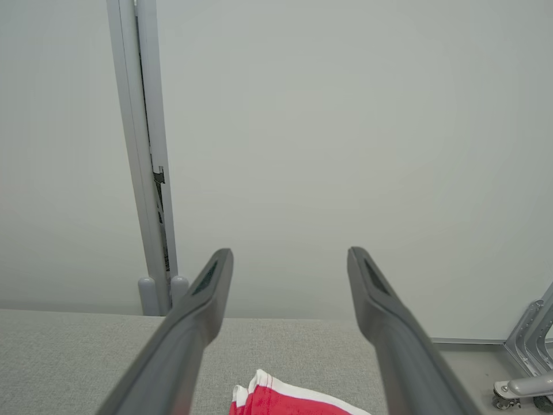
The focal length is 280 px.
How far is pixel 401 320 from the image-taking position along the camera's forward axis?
0.074 metres

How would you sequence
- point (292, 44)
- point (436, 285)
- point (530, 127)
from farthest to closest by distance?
1. point (436, 285)
2. point (530, 127)
3. point (292, 44)

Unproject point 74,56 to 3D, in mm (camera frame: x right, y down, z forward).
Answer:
(-329, -246, 455)

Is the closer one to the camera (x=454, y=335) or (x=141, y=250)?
(x=141, y=250)

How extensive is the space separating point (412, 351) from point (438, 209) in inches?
25.75

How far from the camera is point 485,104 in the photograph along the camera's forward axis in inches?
21.02

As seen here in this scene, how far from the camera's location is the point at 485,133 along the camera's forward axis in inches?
21.99

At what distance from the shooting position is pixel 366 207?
61.7cm

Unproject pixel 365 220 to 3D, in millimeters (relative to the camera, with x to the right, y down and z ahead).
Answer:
(199, 30, 630)

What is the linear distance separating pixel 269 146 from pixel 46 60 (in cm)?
39.2

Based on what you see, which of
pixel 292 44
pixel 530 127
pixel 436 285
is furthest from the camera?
pixel 436 285

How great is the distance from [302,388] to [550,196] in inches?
28.99

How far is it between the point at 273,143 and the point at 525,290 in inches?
32.03

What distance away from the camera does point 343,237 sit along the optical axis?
25.39 inches

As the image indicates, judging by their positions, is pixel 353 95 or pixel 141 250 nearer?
pixel 353 95

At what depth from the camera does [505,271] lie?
0.719m

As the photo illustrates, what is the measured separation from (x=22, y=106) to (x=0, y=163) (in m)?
0.120

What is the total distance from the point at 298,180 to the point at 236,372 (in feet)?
1.209

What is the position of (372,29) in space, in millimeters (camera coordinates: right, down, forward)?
(164, -306, 474)

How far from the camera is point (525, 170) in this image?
1.958 ft

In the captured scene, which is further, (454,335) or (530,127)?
(454,335)

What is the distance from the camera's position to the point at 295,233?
2.078 ft

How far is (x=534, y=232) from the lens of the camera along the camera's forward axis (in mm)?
671
